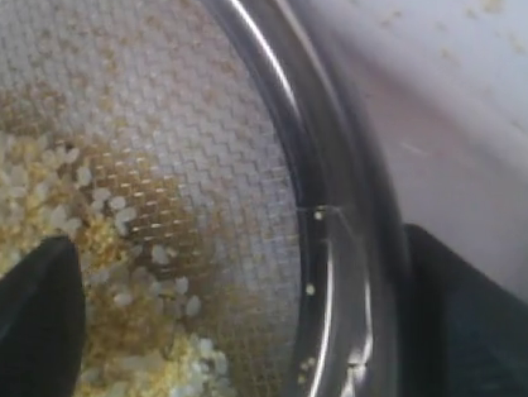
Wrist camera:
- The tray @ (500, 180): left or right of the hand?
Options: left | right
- right
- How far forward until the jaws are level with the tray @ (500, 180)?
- 12 mm
